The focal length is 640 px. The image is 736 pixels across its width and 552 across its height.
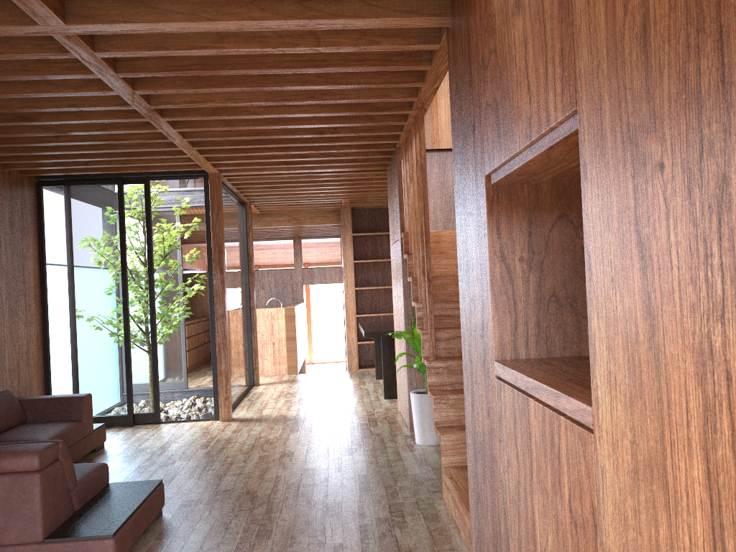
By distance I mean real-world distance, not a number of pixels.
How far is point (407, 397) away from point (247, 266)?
3.49 meters

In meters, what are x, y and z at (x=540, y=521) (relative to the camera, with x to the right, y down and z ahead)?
(0.45, 0.67, 1.76)

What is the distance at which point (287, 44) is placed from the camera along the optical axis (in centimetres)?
291

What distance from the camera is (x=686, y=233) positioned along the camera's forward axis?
0.96 m

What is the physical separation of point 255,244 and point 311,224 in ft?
7.85

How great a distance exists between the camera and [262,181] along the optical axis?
254 inches

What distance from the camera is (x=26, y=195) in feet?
18.5

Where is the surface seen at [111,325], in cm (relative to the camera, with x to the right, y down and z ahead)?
(-245, 42, 585)

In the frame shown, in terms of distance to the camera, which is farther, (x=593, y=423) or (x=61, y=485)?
(x=61, y=485)

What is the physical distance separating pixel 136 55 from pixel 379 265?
21.4 ft

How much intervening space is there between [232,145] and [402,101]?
1474 mm

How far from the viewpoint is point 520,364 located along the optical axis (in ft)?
6.79

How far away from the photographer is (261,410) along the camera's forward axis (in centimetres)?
631

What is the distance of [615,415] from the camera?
4.08ft

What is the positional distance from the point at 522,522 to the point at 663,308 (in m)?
1.14

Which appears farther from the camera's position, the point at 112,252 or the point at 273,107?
the point at 112,252

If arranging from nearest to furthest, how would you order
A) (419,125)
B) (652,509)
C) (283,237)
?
(652,509)
(419,125)
(283,237)

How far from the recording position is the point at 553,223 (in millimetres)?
2227

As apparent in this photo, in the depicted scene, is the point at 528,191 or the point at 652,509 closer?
the point at 652,509

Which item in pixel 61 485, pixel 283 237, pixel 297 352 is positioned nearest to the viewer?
pixel 61 485

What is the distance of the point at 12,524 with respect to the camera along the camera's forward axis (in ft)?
8.78

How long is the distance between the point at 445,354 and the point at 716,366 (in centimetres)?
325

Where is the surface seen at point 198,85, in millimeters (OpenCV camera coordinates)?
(-973, -1049, 3437)
